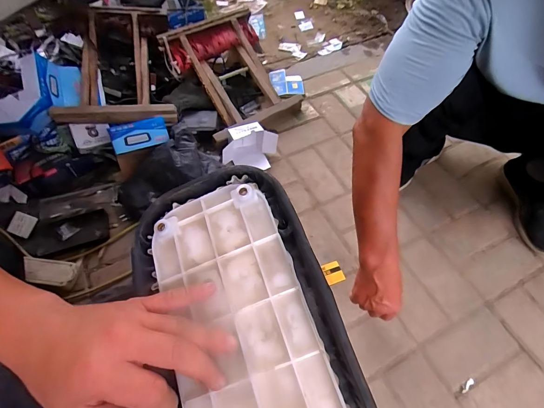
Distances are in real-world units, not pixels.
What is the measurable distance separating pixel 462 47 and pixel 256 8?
1.361 m

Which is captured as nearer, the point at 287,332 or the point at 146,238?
the point at 287,332

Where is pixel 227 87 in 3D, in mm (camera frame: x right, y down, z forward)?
(-150, -395, 1060)

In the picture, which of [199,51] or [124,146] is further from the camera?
[199,51]

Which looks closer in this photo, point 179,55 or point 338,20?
point 179,55

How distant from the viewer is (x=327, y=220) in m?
0.836

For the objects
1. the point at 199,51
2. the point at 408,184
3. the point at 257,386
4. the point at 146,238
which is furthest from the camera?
the point at 199,51

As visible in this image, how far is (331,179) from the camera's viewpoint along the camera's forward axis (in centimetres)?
90.9

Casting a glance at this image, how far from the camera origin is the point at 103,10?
1.009m

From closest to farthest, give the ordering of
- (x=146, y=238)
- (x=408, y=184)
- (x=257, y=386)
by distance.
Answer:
(x=257, y=386), (x=146, y=238), (x=408, y=184)

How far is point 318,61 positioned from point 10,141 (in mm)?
1070

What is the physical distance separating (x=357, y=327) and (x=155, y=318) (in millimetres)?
548

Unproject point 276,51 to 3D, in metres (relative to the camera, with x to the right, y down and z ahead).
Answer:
(0.019, -0.654, 1.348)

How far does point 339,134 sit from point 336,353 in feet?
2.841

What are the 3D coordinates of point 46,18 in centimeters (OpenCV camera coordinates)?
(-73.6, -60.6, 102.3)

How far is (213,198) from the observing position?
30.9cm

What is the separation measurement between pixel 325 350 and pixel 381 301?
0.373m

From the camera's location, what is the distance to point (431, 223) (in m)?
0.816

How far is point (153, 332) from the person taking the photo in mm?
231

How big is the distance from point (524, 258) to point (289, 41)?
119.7 cm

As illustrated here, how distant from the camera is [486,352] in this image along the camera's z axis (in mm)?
649

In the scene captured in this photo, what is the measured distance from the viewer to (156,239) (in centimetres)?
30.1

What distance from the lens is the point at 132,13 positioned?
3.316 feet
